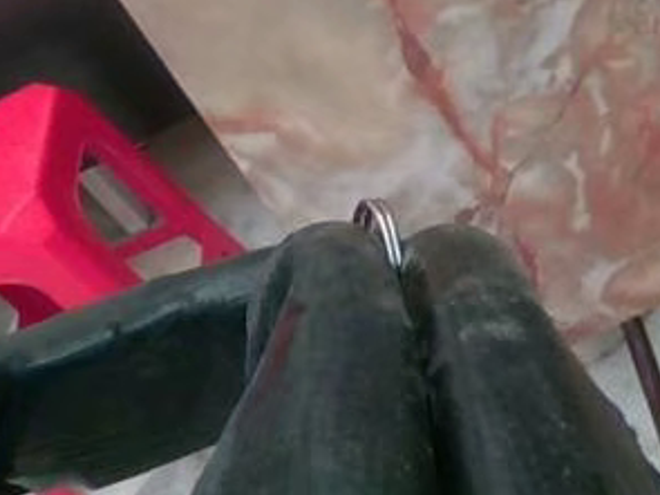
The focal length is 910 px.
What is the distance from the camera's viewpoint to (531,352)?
6.9 cm

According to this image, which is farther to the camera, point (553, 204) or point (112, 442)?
point (553, 204)

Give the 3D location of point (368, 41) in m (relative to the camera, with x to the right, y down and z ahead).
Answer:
(0.023, -0.131, 0.568)

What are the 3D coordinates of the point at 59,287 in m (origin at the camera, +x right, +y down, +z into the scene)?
(-0.288, 0.041, 0.973)

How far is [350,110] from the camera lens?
0.597 metres

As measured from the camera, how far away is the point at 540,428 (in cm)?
6.4

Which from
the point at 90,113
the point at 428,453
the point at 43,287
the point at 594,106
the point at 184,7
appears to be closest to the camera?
the point at 428,453

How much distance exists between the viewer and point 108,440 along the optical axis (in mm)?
141

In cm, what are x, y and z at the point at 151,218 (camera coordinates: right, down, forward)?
(-26.0, -4.4, 131.9)

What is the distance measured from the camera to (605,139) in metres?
0.643

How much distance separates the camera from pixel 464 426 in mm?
64

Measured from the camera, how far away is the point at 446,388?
0.221 feet

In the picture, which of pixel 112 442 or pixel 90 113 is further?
pixel 90 113

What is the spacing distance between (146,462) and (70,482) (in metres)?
0.012

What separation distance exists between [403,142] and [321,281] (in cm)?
54.6

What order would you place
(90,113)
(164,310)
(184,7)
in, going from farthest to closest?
1. (90,113)
2. (184,7)
3. (164,310)

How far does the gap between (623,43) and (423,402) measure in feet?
1.907

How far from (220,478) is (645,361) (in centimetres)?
80.6

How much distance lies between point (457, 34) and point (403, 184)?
4.59 inches

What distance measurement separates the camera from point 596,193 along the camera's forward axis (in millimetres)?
672

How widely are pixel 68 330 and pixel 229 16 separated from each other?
43.7cm

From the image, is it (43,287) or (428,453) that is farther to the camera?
(43,287)

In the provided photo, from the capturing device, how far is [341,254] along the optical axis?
0.088 metres
